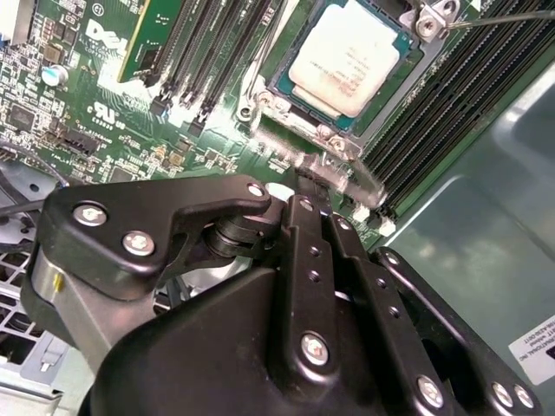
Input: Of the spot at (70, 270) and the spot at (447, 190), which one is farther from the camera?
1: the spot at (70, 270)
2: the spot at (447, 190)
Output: 2
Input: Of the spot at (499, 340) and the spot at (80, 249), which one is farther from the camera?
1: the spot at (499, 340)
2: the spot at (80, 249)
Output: 1
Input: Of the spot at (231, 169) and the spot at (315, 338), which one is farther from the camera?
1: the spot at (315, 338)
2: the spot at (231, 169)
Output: 2
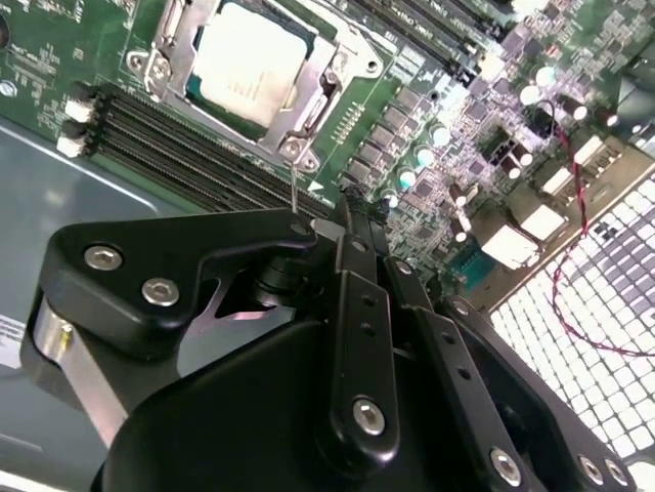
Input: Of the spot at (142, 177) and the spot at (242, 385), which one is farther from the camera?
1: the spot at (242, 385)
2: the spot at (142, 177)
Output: 2
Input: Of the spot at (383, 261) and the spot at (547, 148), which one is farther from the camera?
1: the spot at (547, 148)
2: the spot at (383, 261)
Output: 1
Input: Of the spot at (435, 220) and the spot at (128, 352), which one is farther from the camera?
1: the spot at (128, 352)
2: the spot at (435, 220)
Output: 2
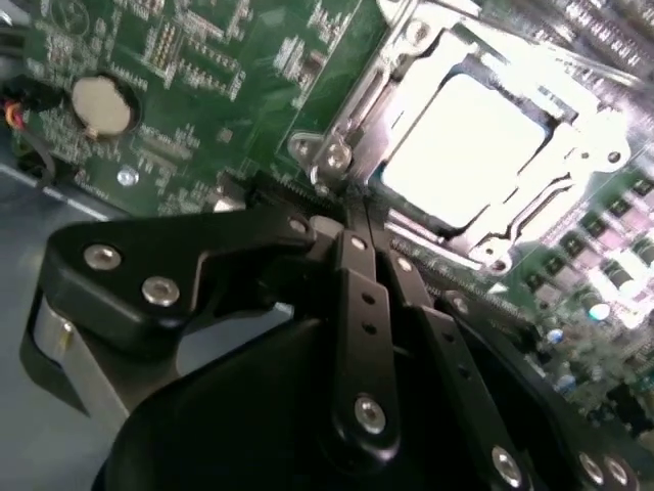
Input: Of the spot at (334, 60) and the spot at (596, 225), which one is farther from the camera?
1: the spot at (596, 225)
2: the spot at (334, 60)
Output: 1
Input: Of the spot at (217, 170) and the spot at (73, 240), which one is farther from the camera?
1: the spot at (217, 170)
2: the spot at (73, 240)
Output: 1
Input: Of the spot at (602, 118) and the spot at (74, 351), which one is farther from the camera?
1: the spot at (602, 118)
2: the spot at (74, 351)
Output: 1
